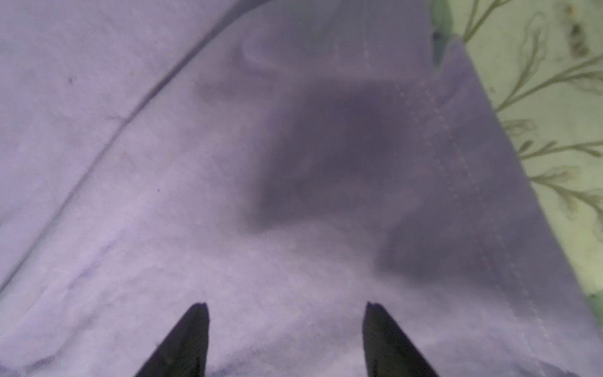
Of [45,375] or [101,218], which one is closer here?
[101,218]

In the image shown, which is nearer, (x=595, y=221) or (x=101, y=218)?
(x=595, y=221)

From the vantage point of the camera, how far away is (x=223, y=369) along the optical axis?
0.14m

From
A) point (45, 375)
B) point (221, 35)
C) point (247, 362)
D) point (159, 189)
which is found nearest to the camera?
point (221, 35)

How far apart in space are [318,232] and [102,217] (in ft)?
0.31

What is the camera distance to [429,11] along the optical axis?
0.09 m

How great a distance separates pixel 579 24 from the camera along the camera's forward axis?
0.266 ft

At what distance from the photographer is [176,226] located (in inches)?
4.80

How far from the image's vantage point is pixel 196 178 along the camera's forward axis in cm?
11.4

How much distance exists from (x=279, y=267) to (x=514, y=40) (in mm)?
108

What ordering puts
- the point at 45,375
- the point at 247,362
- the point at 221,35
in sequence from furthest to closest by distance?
the point at 45,375
the point at 247,362
the point at 221,35

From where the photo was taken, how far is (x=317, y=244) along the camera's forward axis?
116 millimetres

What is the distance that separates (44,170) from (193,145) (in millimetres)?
77

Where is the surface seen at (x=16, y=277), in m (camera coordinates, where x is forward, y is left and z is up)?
(0.146, 0.145, -0.042)

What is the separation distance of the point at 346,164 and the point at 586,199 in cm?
7.4

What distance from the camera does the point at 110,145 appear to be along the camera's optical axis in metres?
0.12

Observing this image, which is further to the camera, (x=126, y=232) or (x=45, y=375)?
(x=45, y=375)

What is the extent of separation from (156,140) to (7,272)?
11.5 cm

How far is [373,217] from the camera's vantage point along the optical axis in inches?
4.28

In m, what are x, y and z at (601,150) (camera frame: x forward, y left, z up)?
(0.091, -0.089, 0.011)

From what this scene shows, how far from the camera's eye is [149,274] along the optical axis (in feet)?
0.43

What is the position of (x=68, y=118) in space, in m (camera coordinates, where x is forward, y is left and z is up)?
(0.117, 0.100, 0.028)

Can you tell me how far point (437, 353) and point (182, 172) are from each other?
11.8 centimetres
